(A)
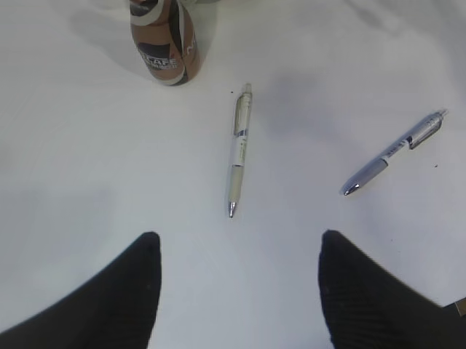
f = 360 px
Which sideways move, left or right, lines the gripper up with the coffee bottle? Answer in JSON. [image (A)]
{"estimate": "left"}
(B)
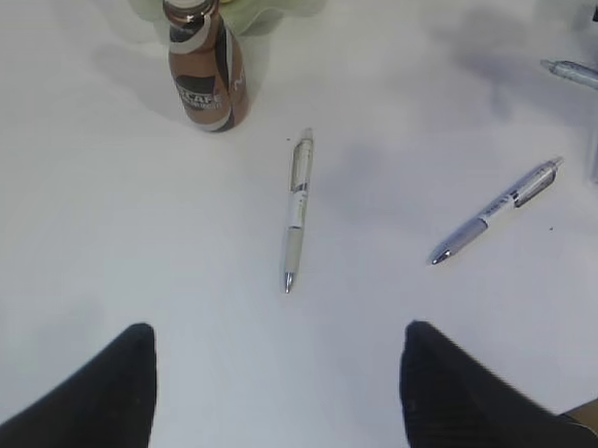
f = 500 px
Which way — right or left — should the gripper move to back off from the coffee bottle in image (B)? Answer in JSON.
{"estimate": "right"}
